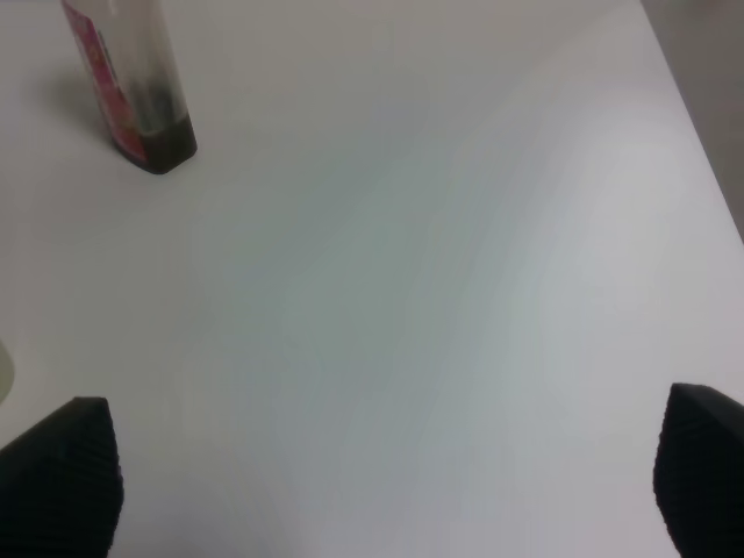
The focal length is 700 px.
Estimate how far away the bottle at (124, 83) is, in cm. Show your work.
Physical span ≈ 5.3 cm
Opposite edges: (95, 91), (176, 70)
Apparent span = √((176 - 95)² + (91 - 70)²) = 84 px
Distance from the camera = focal length · physical span / apparent span = 700 · 5.3 / 84 = 44.2 cm
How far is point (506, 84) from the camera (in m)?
0.532
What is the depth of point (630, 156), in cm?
48.4
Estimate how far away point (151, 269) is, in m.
0.414
